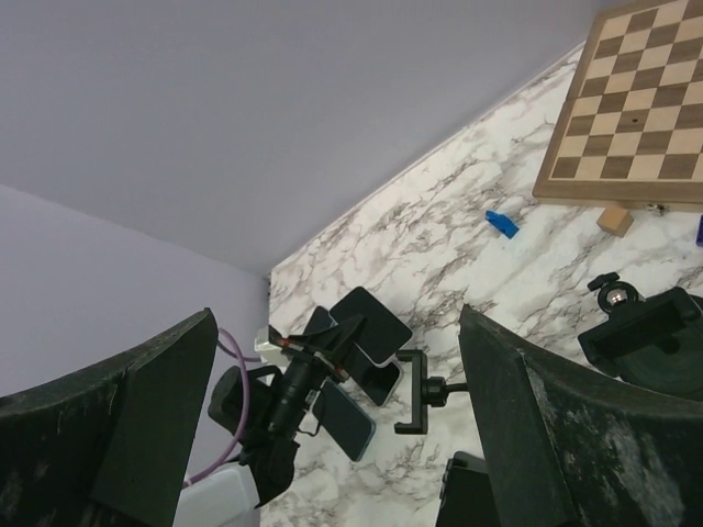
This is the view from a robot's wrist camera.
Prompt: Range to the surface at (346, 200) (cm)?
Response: 89.8cm

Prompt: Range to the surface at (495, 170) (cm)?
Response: 66.6cm

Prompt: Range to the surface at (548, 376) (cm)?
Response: 8.8cm

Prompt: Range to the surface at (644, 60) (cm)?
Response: 52.2cm

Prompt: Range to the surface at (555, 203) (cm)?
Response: 56.9cm

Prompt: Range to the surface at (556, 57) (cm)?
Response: 65.3cm

